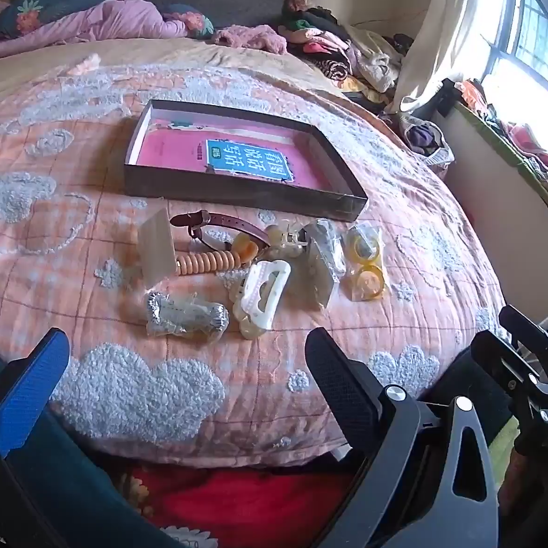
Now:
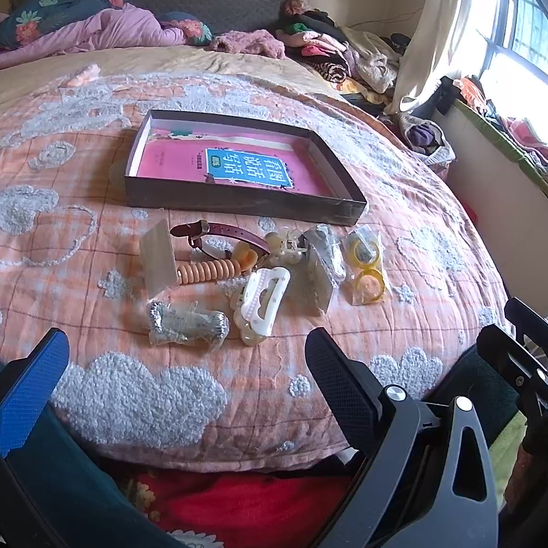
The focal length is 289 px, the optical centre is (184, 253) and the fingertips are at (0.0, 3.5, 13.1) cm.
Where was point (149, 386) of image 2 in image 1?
[146, 379]
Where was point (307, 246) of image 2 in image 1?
[307, 240]
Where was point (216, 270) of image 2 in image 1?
[215, 262]
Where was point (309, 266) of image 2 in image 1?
[310, 260]
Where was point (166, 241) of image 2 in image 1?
[165, 231]
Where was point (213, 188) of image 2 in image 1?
[214, 178]
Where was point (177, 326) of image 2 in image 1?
[176, 318]
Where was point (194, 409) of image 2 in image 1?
[191, 404]
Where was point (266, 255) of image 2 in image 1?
[266, 248]
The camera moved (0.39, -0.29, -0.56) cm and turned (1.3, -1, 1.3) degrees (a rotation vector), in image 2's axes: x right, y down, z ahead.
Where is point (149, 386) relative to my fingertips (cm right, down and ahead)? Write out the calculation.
In image 1: (146, 379)
Lens distortion: too large to triangulate
Depth ≈ 21.4 cm
Right of the camera ≈ -2.8 cm
Down from the camera ≈ 10.8 cm
From the fingertips = (right, down, depth) - fingertips = (-2.8, 10.8, 21.4) - (0.0, 3.5, 13.1) = (-2.8, 7.3, 8.3) cm
If I closed now, would that point be between the fingertips? no
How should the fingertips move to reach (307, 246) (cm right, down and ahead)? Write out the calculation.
In image 1: (307, 240)
Lens distortion: small
Corrected for the turn = (307, 240) rotated by (-1.3, 1, -1.3) degrees = (313, 244)
Parallax in x = 313 - 307 = 6 px, too small to triangulate
Depth ≈ 29.0 cm
Right of the camera ≈ 13.1 cm
Down from the camera ≈ -0.7 cm
From the fingertips = (right, down, depth) - fingertips = (13.1, -0.7, 29.0) - (0.0, 3.5, 13.1) = (13.1, -4.2, 15.9) cm
If I closed now, would that point be between the fingertips? no
